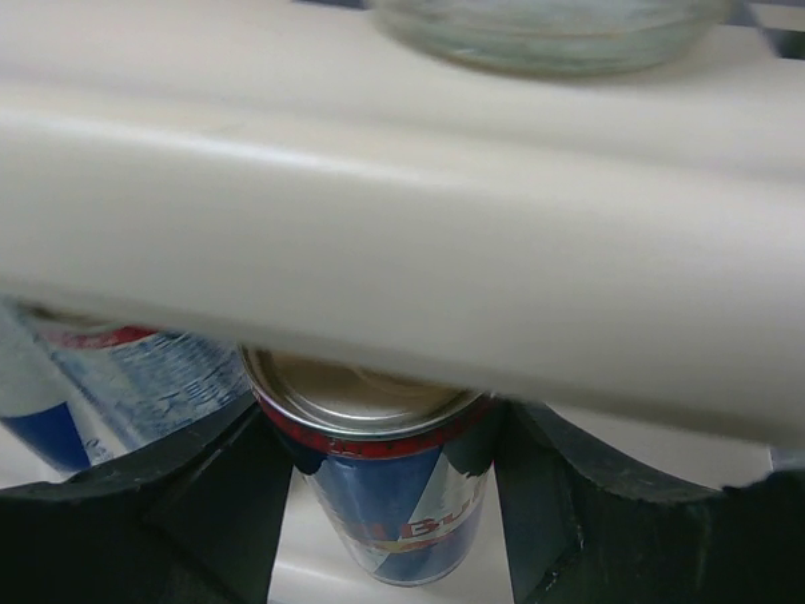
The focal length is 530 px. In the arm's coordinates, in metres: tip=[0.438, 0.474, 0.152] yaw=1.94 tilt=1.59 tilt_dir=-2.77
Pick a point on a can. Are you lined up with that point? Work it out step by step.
Can: at (391, 450)
Spot straight below the gripper: (392, 383)
Offset right in the image ≈ 0.003 m
Offset up in the image ≈ -0.042 m
Image right, in the arm's axes = (cos(yaw), sin(yaw)) = (cos(1.94), sin(1.94)) = (-0.361, 0.933)
Image up, in the arm's axes = (-sin(yaw), cos(yaw)) = (-0.933, -0.361)
Move = offset right × image right + offset up × image up = 0.003 × (-0.361, 0.933) + (-0.042) × (-0.933, -0.361) = (0.038, 0.018) m
New position = tip + move = (0.438, 0.474) + (0.038, 0.018) = (0.476, 0.492) m
Distance to move = √(0.038² + 0.018²) = 0.042 m
Lined up (within 0.02 m)? 0.042 ≥ 0.02, so no
